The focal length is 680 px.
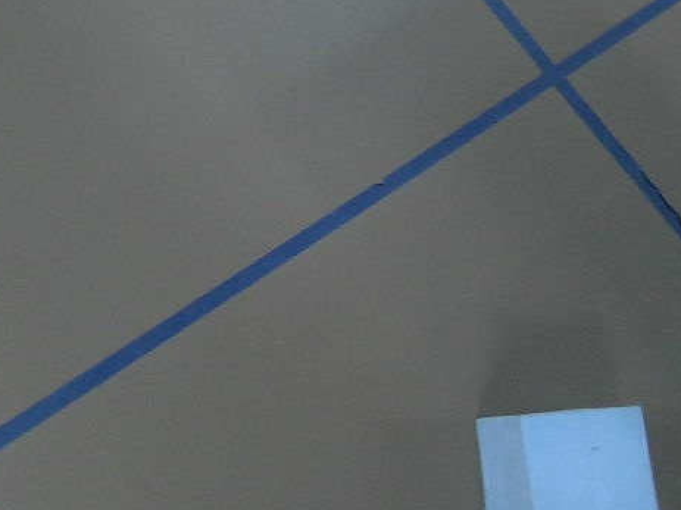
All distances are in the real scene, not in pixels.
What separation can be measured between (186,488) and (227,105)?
21.4cm

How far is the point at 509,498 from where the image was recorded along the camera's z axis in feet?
1.065

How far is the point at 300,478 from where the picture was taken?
351mm

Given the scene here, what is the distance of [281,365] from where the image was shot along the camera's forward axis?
364mm

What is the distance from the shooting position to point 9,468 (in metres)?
0.333

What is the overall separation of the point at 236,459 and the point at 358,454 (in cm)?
6.4

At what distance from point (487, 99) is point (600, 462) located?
0.221 m

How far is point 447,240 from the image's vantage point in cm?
39.4

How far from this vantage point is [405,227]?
0.393 metres

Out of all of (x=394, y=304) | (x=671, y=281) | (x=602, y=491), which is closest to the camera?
(x=602, y=491)

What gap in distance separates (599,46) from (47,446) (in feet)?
1.311

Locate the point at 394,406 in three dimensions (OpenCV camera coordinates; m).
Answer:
(0.029, 0.081, 0.367)

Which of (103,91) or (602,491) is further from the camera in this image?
(103,91)

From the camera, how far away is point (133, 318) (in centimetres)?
35.9

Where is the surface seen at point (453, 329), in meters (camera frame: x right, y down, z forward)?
(0.063, 0.042, 0.381)

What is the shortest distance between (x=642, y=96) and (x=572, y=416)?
22.9cm

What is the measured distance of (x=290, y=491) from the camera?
13.73 inches

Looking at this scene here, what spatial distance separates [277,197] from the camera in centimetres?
38.7

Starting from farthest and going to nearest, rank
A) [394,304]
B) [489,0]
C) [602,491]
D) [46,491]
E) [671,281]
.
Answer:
[489,0]
[671,281]
[394,304]
[46,491]
[602,491]

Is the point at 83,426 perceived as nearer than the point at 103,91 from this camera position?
Yes

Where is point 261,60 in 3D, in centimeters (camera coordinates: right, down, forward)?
(-4.7, -11.6, 40.7)

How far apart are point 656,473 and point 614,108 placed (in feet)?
0.711

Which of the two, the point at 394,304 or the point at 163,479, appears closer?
the point at 163,479
